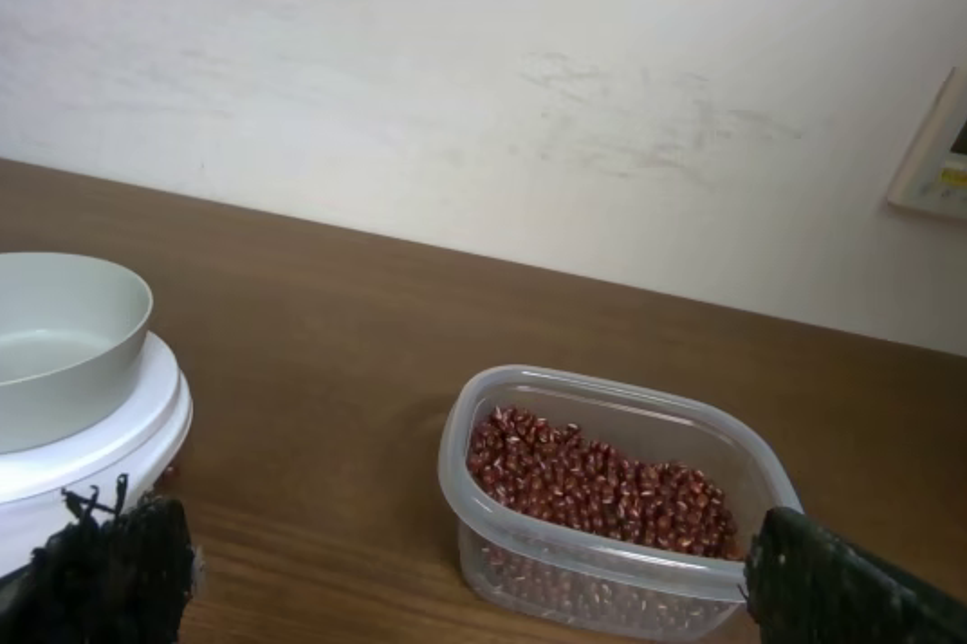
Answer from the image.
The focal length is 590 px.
how far left-right is the white bowl at column 24, row 320 relative to the hand
A rough figure will do. left: 0.25 m
how far forward must the claw go to be level with the white bowl at column 24, row 320
A rough figure will do. ~0.21 m
